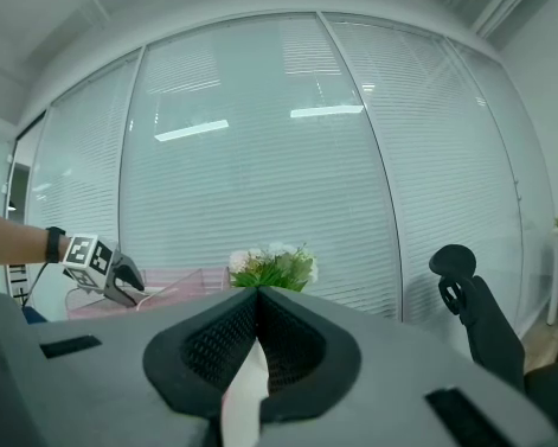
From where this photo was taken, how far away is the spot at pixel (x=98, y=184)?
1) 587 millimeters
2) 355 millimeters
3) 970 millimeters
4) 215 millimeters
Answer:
1)
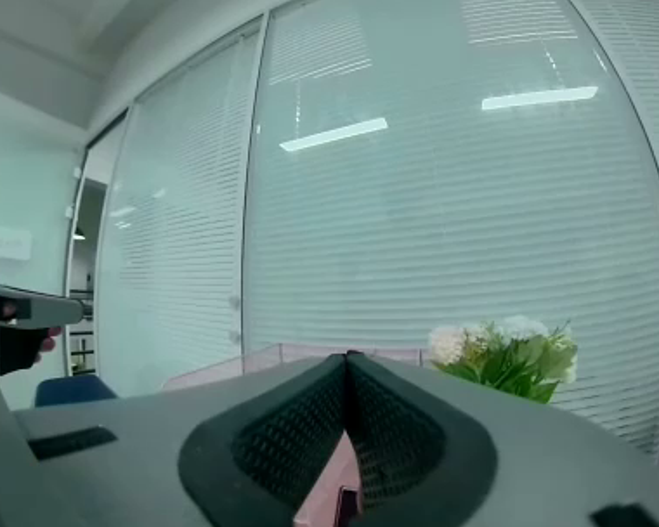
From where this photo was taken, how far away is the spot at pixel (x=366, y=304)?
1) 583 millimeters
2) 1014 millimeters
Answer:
1)
